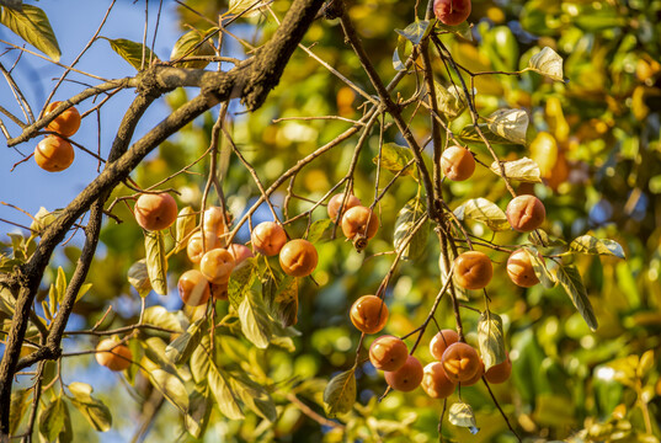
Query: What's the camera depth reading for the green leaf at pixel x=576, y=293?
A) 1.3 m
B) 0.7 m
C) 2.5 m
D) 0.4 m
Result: A) 1.3 m
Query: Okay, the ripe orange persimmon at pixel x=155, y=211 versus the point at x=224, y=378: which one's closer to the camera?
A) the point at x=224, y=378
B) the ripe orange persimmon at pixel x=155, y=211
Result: B) the ripe orange persimmon at pixel x=155, y=211
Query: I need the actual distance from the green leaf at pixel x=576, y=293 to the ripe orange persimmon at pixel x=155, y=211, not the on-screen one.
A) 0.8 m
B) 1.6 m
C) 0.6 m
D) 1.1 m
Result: C) 0.6 m
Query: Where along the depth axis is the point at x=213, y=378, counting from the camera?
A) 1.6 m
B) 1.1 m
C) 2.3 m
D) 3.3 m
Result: A) 1.6 m
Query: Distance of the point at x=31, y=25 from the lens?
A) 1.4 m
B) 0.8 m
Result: A) 1.4 m
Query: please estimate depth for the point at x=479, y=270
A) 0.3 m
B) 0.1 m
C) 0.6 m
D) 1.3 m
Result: D) 1.3 m
